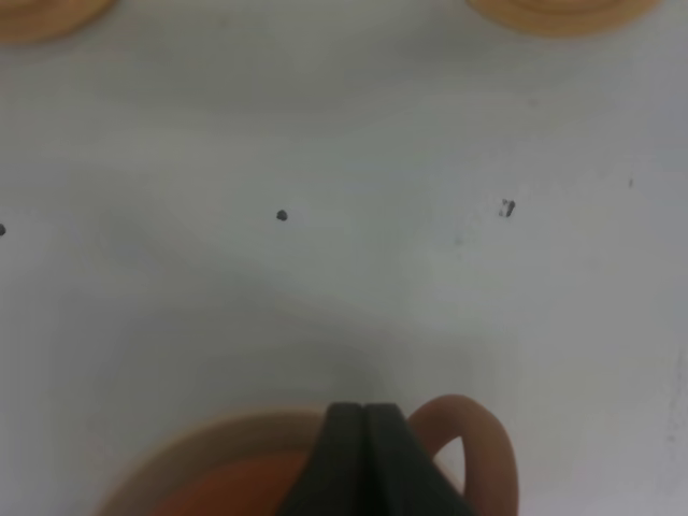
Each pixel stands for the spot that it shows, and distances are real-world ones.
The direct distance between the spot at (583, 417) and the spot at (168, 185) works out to 5 inches.
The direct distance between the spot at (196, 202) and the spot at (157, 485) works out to 3 inches.
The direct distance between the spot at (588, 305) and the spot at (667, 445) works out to 2 inches.
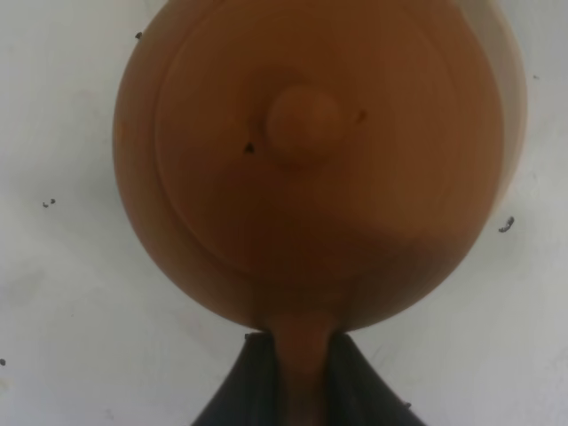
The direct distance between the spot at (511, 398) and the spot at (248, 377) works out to 5 inches.
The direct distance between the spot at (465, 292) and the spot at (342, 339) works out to 3 inches.
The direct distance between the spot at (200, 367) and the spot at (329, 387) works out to 5 inches.
